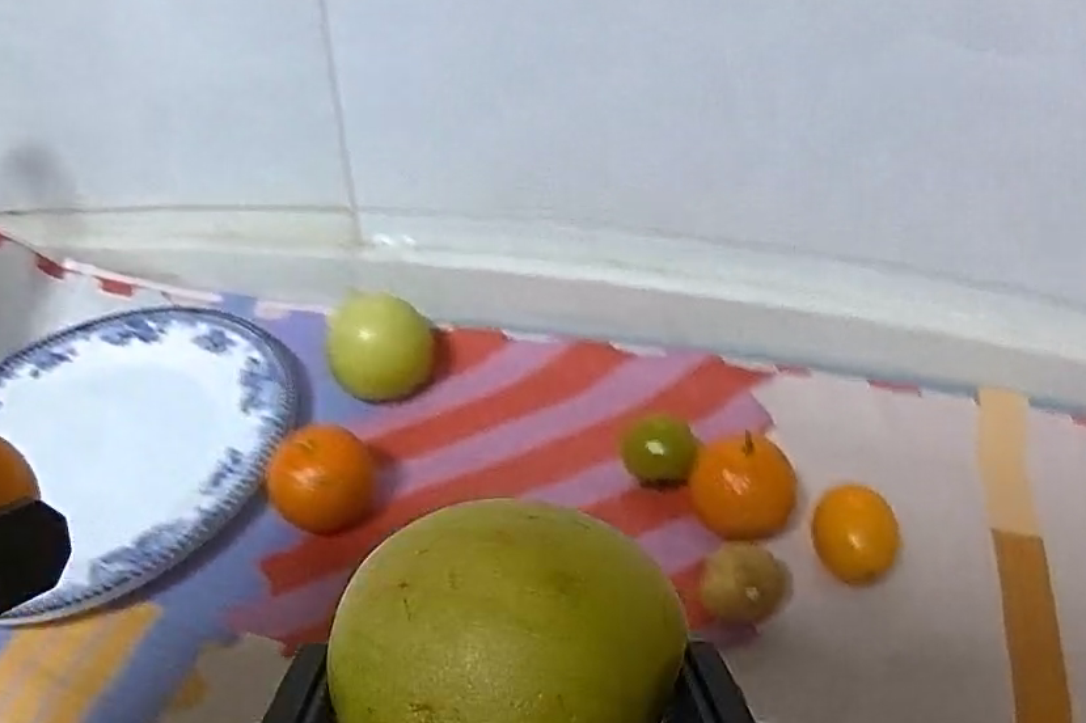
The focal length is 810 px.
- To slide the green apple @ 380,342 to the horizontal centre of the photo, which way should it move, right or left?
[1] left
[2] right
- 2
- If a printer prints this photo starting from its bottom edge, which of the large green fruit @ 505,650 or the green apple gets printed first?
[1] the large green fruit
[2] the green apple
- 1
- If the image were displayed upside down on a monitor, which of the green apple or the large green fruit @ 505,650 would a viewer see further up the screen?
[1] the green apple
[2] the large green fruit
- 2
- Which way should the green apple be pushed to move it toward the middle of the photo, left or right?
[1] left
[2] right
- 2
